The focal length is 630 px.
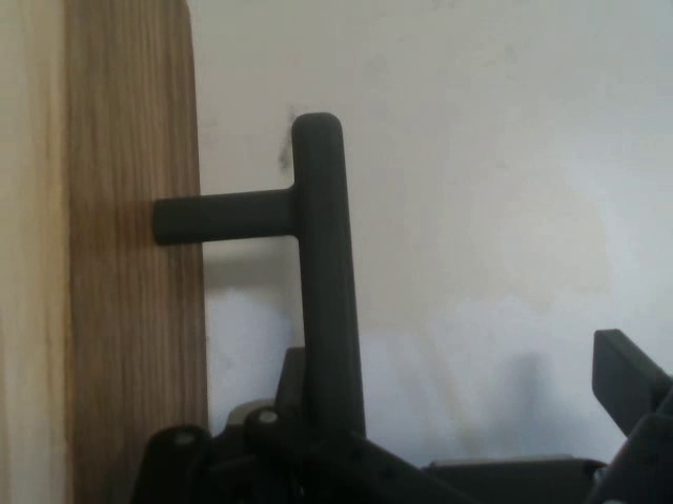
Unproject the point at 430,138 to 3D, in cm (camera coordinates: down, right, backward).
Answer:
(-4.5, 3.7, -25.3)

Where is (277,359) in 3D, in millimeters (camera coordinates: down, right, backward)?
(41, -23, -242)

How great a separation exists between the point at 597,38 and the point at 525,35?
29mm

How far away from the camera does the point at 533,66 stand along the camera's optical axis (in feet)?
0.839

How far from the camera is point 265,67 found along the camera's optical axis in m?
0.262

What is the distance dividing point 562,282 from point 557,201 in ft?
0.105

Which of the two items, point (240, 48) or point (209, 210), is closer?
point (209, 210)

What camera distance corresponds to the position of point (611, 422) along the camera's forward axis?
234 millimetres

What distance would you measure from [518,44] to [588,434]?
0.153 meters

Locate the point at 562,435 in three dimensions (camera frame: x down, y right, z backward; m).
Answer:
(0.067, 0.082, -0.233)

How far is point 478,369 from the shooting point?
0.782 feet

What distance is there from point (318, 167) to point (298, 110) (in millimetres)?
94

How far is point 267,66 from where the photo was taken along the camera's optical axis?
0.262 m

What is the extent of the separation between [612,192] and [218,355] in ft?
0.537

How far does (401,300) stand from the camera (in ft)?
0.800

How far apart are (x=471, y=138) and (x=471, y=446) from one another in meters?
0.118

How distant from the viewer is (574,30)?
25.7cm

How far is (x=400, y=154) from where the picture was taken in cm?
25.3

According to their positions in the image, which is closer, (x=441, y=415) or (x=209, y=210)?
(x=209, y=210)

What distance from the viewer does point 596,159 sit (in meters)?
0.249
